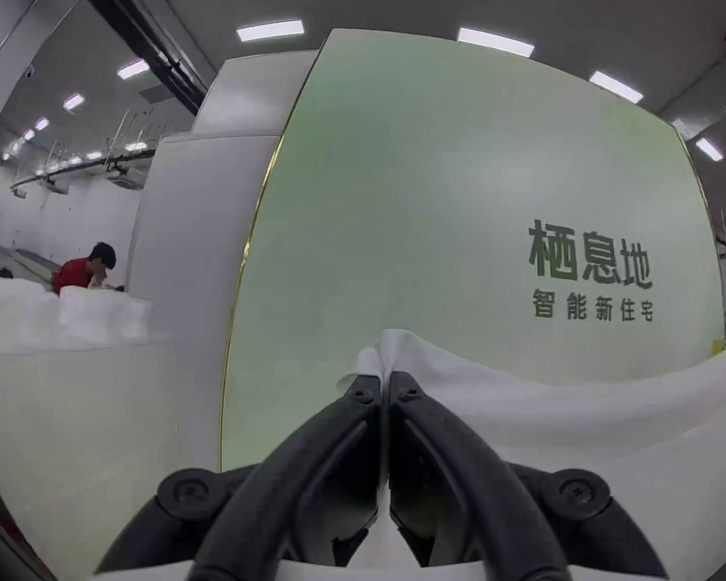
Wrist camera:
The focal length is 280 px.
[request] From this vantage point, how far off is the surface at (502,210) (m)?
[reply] Close to 0.372 m.
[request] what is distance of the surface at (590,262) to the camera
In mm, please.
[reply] Close to 349 mm.
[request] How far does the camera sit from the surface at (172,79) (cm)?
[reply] 221.6 cm or so.
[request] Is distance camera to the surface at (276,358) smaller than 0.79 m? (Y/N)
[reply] Y.
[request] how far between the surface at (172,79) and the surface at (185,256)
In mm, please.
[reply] Best guess: 3655 mm.
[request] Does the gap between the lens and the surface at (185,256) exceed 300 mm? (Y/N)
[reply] Y.
